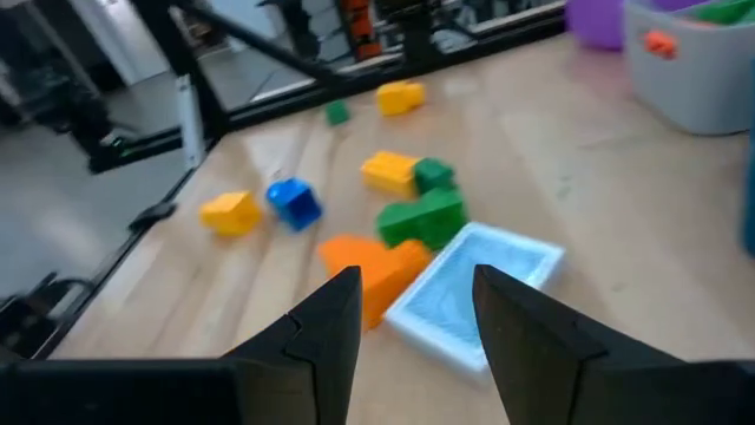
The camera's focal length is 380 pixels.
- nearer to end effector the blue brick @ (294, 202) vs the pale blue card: the pale blue card
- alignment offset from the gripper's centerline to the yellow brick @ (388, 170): left: 0.3 cm / down: 2.9 cm
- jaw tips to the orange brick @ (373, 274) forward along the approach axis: 10.9 cm
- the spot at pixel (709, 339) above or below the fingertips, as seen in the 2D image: below
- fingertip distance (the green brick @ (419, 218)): 15.6 cm
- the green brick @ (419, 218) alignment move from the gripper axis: right: 1.7 cm / down: 4.0 cm
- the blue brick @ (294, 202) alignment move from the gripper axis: left: 8.6 cm / down: 5.4 cm
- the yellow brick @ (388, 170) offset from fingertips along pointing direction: 24.0 cm
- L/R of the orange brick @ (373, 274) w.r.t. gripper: left
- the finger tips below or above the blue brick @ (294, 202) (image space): below
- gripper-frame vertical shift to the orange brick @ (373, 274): down: 6.0 cm
